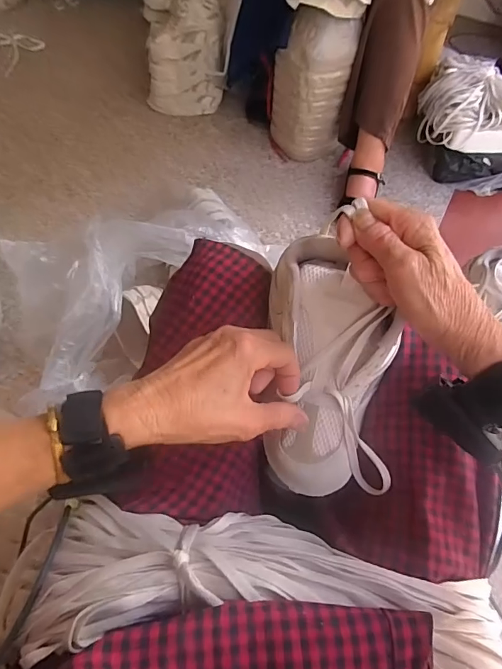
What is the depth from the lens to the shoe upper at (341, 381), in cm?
35.8
